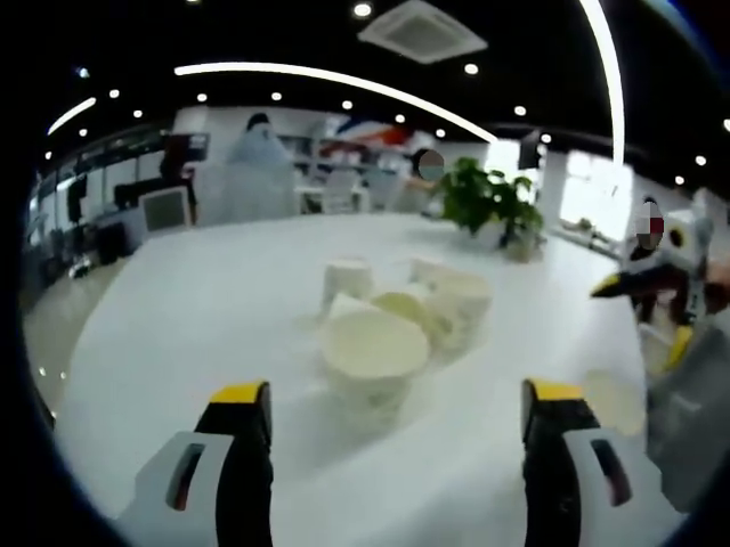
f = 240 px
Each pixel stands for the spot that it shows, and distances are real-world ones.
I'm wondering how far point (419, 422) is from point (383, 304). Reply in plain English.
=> Around 122 millimeters, point to point.
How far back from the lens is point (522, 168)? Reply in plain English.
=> Somewhere near 1822 millimeters.
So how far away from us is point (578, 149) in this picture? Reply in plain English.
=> The depth is 3409 millimeters.
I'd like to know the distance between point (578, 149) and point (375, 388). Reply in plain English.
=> It comes to 5864 millimeters.
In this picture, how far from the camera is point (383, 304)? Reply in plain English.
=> Depth: 251 millimeters.
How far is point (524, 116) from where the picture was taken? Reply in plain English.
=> 3567 millimeters.
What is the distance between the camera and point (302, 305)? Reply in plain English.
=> I'd estimate 334 millimeters.
